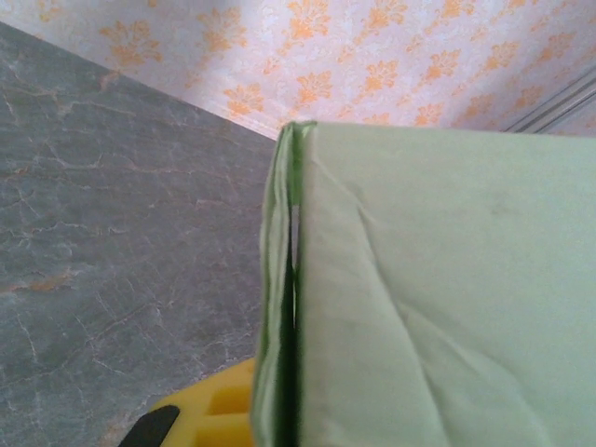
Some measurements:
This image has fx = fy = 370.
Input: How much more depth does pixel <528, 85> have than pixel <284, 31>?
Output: 198 millimeters
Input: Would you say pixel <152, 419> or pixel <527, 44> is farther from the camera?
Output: pixel <527, 44>
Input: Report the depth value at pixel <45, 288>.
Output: 227 millimeters
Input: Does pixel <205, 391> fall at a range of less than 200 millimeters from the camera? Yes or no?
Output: yes
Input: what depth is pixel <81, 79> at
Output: 345 millimeters
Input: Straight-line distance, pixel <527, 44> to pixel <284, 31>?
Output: 371 millimeters
